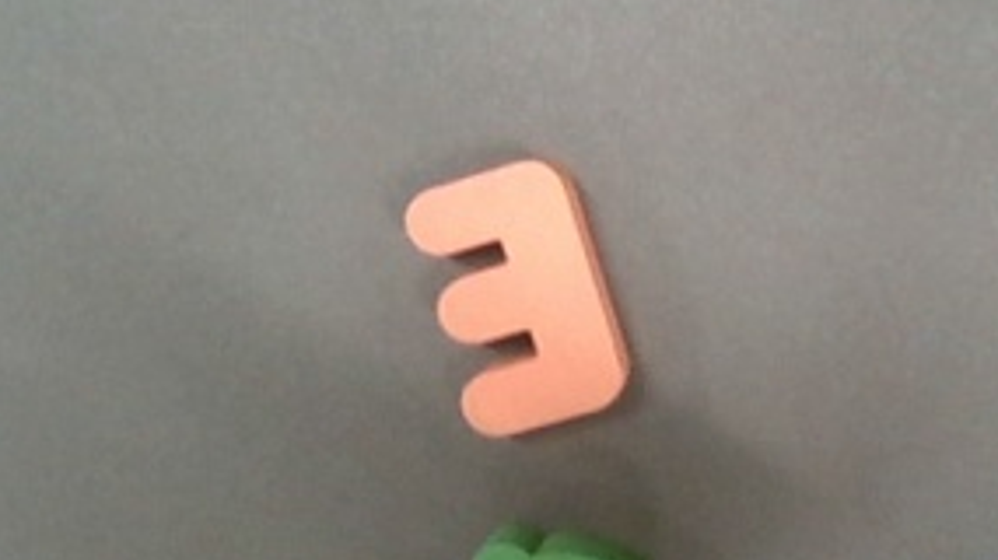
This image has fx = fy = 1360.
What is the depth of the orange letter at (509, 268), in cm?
16.8
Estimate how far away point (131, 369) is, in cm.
17.9
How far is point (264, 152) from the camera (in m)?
0.17
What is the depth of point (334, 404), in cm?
17.7
